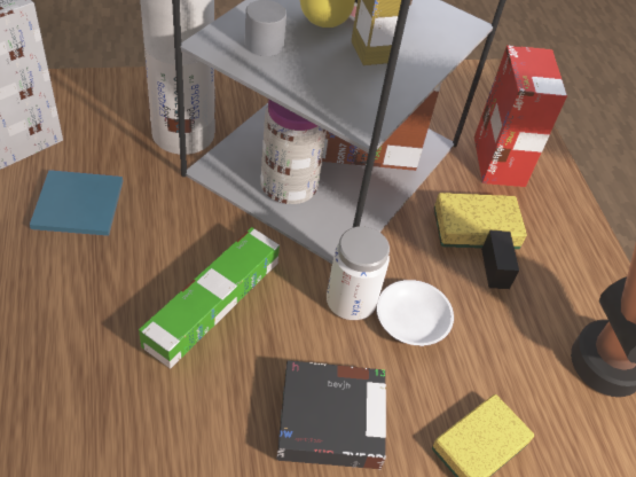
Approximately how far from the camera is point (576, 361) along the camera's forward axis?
88.6 centimetres

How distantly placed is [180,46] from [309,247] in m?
0.29

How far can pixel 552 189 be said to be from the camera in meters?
1.09

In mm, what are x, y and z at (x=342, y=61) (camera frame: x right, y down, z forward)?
(29, -209, 882)

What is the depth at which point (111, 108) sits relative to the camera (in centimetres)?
110.1

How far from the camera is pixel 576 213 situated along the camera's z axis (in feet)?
3.50

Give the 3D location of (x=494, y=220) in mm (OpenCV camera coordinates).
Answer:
(237, -24, 998)

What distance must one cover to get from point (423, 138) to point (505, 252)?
19.9cm

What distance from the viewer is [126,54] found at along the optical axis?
93.47 inches

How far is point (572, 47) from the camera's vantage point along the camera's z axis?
267.1 centimetres

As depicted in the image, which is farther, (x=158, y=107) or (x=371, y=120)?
(x=158, y=107)

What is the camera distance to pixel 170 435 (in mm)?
795

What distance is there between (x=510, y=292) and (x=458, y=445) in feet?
0.81

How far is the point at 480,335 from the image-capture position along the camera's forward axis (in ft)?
3.00

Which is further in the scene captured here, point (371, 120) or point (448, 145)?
point (448, 145)

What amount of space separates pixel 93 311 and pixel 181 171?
0.780ft
